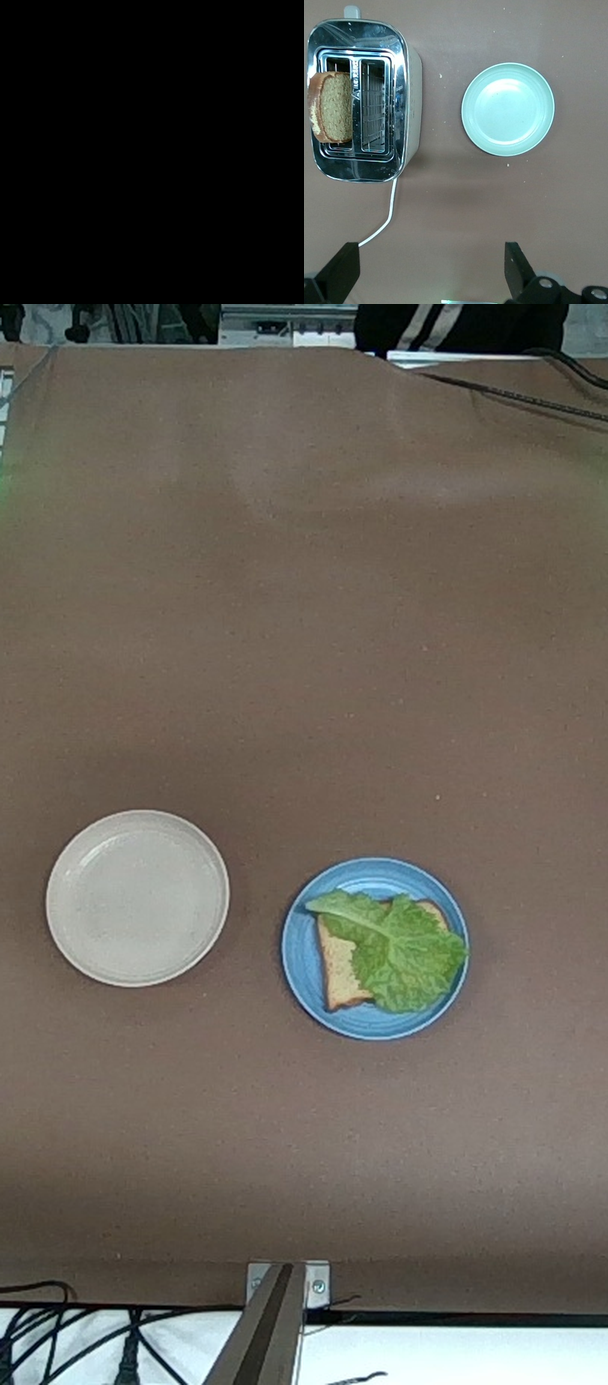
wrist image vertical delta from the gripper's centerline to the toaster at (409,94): up: 135 mm
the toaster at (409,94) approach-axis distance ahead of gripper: 230 mm
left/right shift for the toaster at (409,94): left: 50 mm
